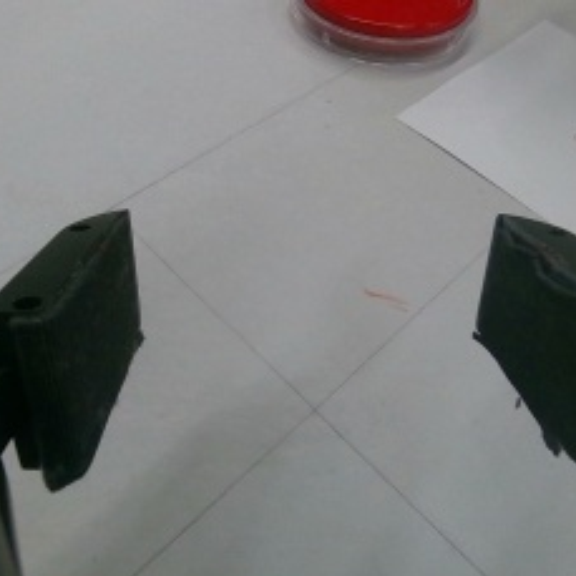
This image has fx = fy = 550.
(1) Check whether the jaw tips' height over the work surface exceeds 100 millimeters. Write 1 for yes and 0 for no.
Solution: 0.
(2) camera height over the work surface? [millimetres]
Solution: 134 millimeters.
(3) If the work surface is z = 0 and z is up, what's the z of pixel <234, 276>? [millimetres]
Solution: 0 millimeters.
